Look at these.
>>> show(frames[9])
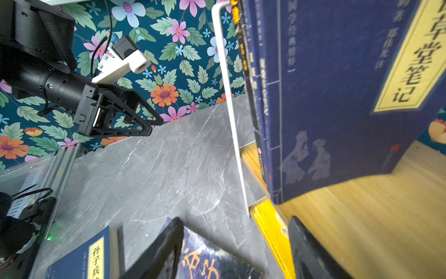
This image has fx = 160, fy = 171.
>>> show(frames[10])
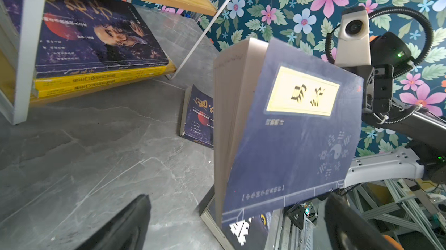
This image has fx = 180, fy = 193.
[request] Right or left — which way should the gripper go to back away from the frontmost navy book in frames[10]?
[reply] left
